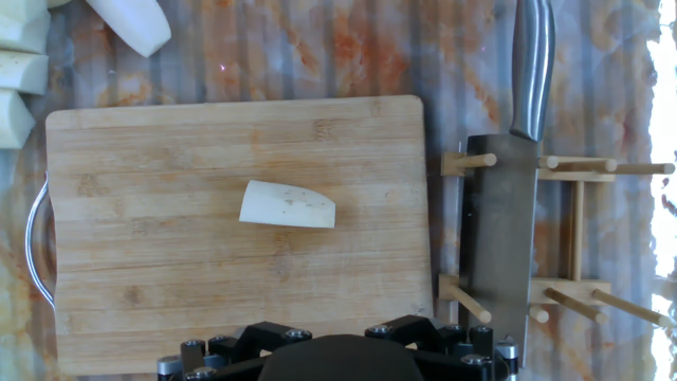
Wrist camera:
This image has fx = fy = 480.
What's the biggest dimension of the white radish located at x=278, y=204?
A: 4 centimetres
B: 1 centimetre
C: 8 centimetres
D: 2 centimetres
C: 8 centimetres
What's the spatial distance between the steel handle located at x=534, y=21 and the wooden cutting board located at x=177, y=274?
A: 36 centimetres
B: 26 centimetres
A: 36 centimetres
